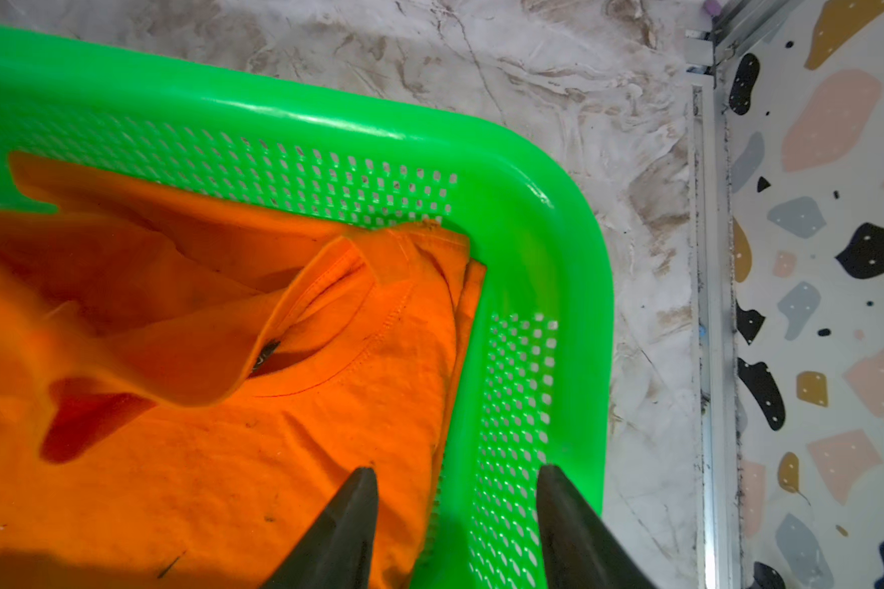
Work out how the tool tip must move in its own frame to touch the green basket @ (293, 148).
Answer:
0.071 metres left, 0.075 metres up, 0.089 metres forward
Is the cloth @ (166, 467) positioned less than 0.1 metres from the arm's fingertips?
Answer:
nope
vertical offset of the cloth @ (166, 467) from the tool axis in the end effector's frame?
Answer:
0.067 metres down
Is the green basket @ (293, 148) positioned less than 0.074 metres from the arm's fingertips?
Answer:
nope
